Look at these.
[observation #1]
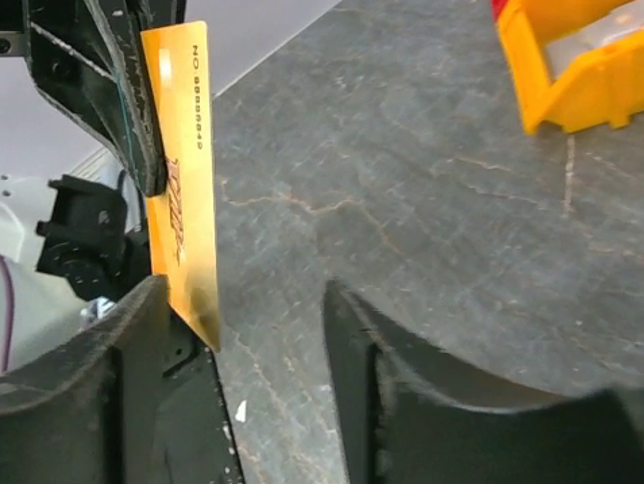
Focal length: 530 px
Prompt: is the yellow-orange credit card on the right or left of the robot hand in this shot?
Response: left

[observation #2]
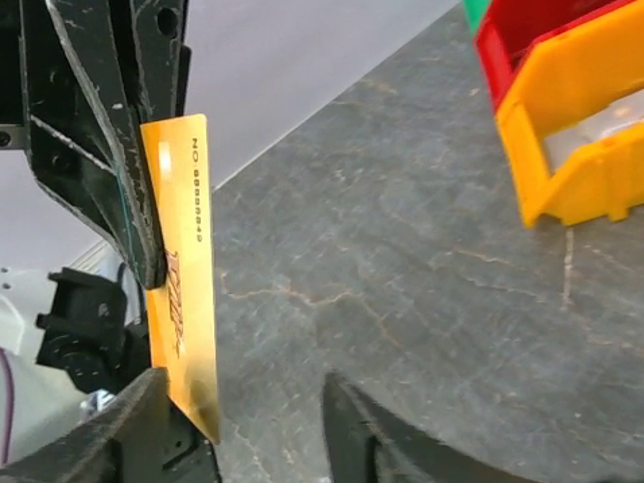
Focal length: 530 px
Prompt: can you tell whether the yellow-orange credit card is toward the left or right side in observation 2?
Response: left

